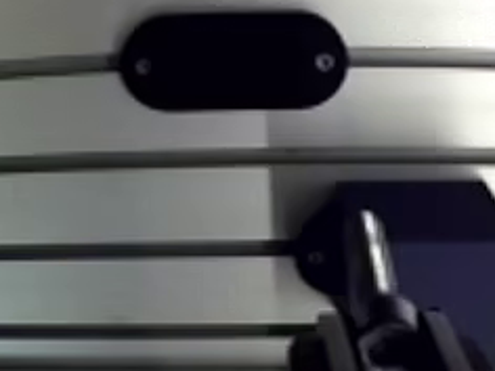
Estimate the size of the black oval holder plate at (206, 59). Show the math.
True size ≈ 10.4 cm
Edges: (118, 63), (346, 58)
Size in pixels = sqrt((346 - 118)^2 + (63 - 58)^2) = 228 px
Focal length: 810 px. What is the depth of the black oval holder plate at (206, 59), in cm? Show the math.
Distance from the camera = focal length * true size / size in pixels = 810 * 10.4 / 228 = 36.9 cm
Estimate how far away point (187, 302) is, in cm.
43.0
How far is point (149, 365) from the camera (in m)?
0.452
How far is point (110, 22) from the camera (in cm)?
36.0
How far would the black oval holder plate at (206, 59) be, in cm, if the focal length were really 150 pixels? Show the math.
Distance from the camera = focal length * true size / size in pixels = 150 * 10.4 / 228 = 6.8 cm
